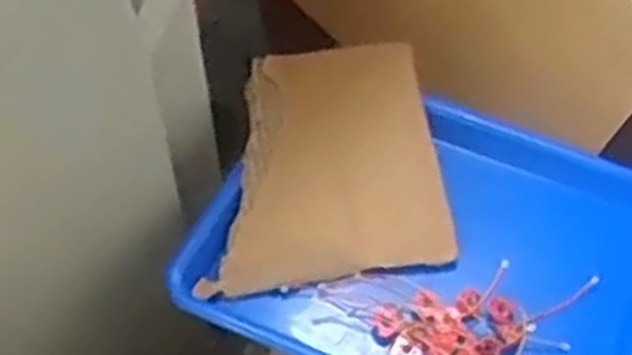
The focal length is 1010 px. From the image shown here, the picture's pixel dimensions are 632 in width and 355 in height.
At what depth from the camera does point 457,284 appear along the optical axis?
0.73 meters

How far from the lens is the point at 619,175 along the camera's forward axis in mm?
770

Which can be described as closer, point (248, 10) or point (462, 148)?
point (462, 148)

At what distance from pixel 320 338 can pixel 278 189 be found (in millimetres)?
124

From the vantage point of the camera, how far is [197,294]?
724 millimetres

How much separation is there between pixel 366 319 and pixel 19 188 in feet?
0.92

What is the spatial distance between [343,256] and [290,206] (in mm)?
56

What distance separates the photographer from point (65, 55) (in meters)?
0.74

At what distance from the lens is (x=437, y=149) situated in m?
0.80

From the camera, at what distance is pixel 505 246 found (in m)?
0.74

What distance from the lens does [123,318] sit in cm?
86.1

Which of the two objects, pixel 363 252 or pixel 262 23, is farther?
pixel 262 23

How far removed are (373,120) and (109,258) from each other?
0.24 meters

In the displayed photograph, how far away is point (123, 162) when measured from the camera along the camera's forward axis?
794 mm

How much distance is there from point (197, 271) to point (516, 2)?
0.39m

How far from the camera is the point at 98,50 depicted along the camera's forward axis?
0.74 meters

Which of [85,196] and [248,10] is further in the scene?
[248,10]

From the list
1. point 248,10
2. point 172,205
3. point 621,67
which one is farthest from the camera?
point 248,10

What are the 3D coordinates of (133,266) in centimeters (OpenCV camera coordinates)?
(-14.6, 7.3, 83.9)

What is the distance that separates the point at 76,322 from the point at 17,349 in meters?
0.05

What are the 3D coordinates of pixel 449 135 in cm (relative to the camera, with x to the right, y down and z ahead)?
(10.7, -3.4, 80.9)

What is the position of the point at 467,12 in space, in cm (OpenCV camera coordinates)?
(13.9, -15.2, 91.7)

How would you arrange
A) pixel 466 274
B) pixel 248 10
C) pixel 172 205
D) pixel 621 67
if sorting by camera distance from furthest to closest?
pixel 248 10, pixel 621 67, pixel 172 205, pixel 466 274
